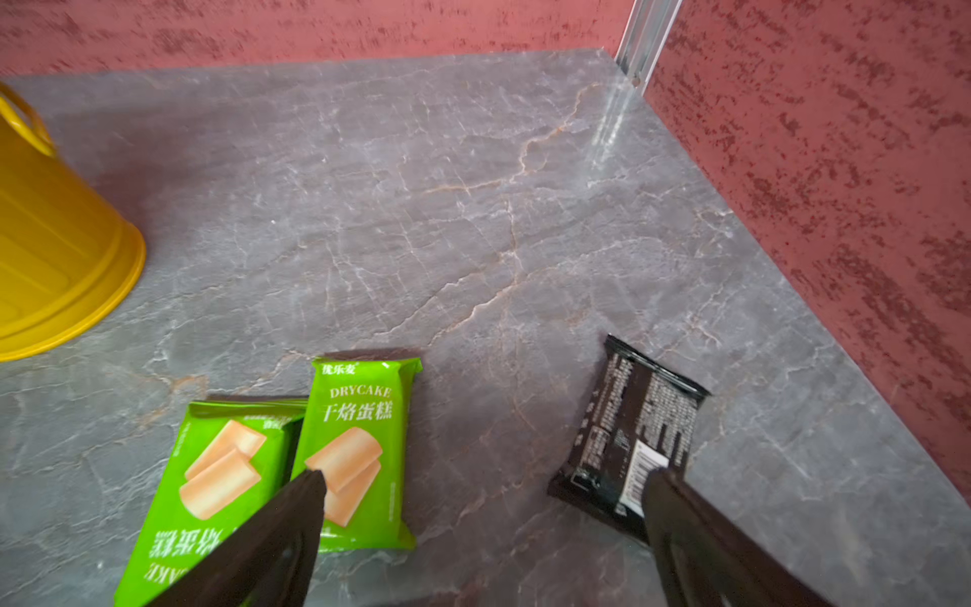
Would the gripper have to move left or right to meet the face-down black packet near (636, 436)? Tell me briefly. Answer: The face-down black packet near (636, 436)? right.
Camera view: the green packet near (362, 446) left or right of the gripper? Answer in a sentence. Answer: I'm going with left.
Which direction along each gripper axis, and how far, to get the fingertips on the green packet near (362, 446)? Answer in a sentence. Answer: You'd move 0.049 m left, 0.027 m down and 0.038 m forward.
